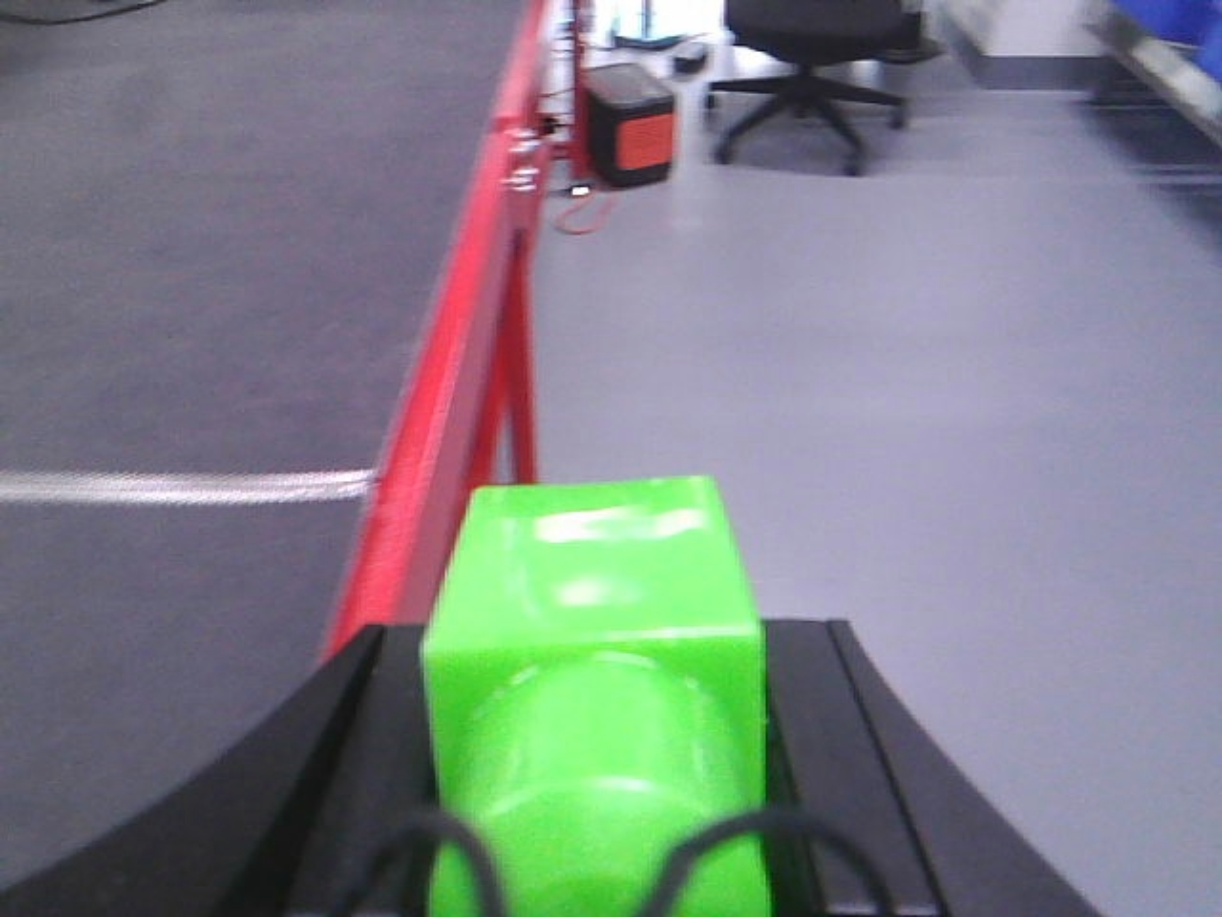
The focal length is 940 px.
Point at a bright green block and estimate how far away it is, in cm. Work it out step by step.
Pixel: (596, 639)
Edges: (430, 708), (762, 692)
Size in the image = sqrt((762 - 430)^2 + (708 - 692)^2) = 332 px
Real size ≈ 3.3 cm
Distance from the camera = focal length * real size / size in the image = 940 * 3.3 / 332 = 9.3 cm
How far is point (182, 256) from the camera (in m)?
0.862
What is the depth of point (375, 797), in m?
0.091
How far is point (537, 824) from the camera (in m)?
0.082
